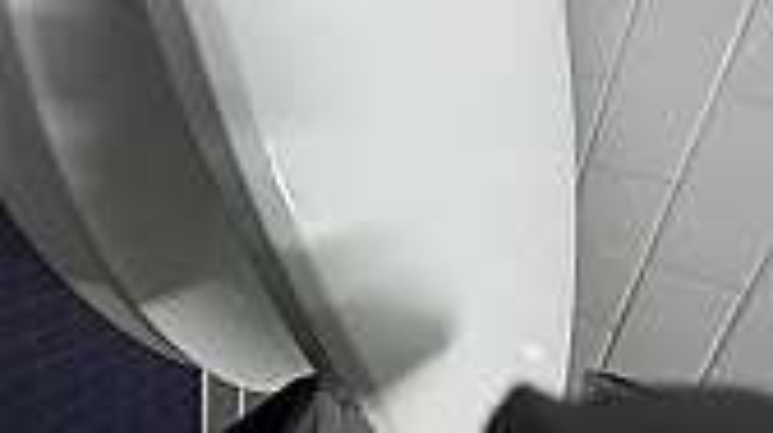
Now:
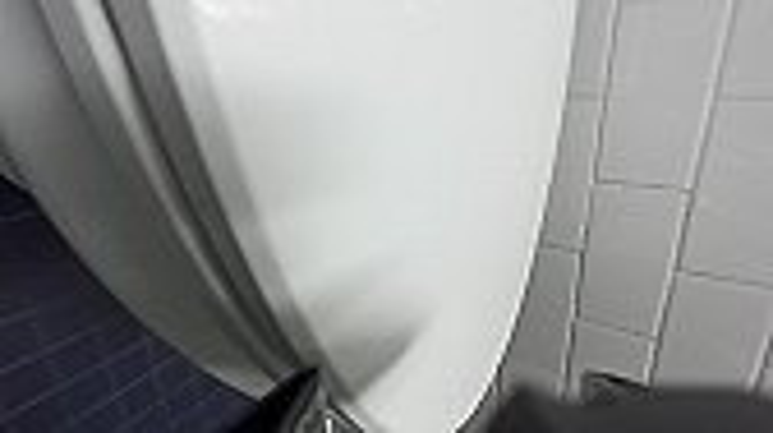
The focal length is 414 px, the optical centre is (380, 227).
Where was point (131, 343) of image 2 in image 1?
[53, 291]
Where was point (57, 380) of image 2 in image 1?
out of view
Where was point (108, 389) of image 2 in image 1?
[22, 332]
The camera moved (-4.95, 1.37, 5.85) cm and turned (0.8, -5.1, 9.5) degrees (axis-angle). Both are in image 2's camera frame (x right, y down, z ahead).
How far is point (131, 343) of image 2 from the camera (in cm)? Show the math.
In image 1: (53, 291)
Lens distortion: small
Without the rotation = (53, 291) rotated by (-0.8, 5.1, -9.5) degrees = (122, 340)
Disparity in x = 122 - 131 = -9 px, too small to triangulate
Depth by eye ≈ 56.2 cm
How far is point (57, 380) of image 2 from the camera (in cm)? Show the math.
In image 1: out of view, so can't triangulate
Depth by eye ≈ 49.4 cm
